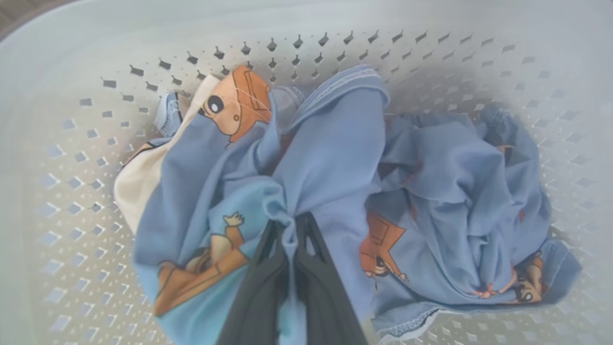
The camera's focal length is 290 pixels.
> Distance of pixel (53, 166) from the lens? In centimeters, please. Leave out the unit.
12.4
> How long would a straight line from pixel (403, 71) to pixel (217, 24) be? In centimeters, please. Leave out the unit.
10.3
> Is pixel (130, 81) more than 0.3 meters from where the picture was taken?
no
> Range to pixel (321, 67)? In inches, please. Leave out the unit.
6.3
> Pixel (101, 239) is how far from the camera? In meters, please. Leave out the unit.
0.147
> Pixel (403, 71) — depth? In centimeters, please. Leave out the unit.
16.7
